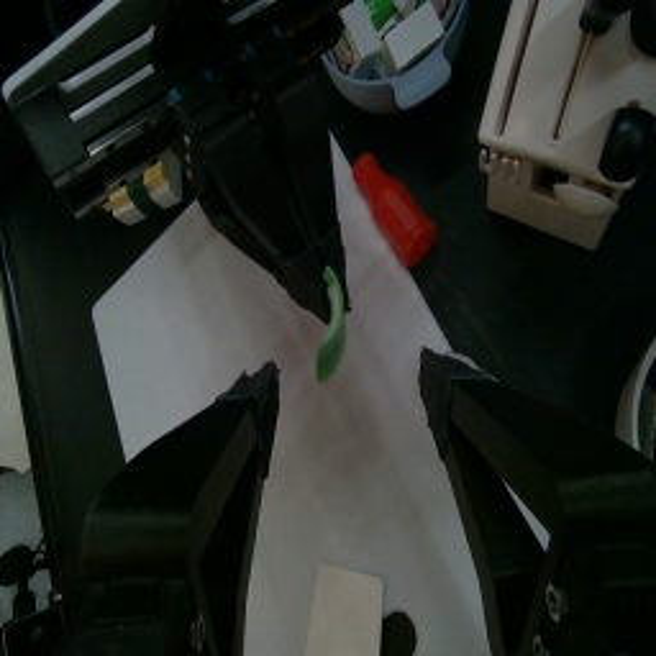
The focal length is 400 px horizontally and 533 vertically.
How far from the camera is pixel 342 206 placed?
1.002 ft

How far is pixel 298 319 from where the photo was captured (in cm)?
29.8

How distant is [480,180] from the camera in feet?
0.918

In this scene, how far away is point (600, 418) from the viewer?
22.8 centimetres
